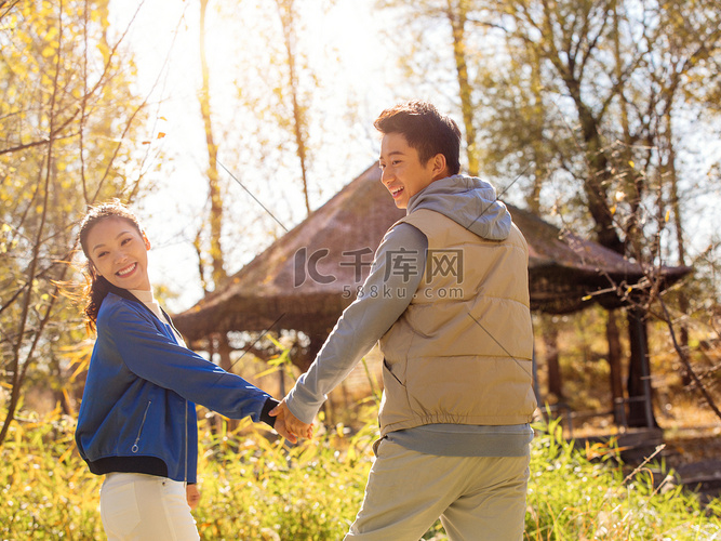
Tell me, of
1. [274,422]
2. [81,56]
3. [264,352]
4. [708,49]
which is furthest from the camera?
[708,49]

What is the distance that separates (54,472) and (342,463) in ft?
6.55

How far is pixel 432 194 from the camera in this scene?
7.12 feet

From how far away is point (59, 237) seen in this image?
6820 mm

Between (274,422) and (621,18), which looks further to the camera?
(621,18)

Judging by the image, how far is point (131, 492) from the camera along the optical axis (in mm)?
2180

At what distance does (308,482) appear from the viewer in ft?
14.2

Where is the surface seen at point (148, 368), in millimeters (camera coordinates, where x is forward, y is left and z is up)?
(2303, 685, -317)

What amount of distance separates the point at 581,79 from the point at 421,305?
13.0 metres

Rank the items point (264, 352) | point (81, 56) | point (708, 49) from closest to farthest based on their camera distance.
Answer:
point (81, 56)
point (264, 352)
point (708, 49)

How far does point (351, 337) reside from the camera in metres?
2.09

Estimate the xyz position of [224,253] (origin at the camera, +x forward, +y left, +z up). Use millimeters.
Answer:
(12188, 2336, 288)

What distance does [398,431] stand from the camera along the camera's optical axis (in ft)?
6.92

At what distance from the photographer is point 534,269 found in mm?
8455

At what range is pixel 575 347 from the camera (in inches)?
894

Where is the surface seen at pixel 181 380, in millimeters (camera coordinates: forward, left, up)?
(2326, 587, -359)

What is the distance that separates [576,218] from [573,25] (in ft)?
12.5

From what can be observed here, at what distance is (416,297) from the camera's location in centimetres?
208

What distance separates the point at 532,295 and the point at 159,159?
6517mm

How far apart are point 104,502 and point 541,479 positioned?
9.43ft

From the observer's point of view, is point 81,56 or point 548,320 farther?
point 548,320

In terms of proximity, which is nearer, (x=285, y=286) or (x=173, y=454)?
(x=173, y=454)

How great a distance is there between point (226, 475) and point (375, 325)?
3209 millimetres
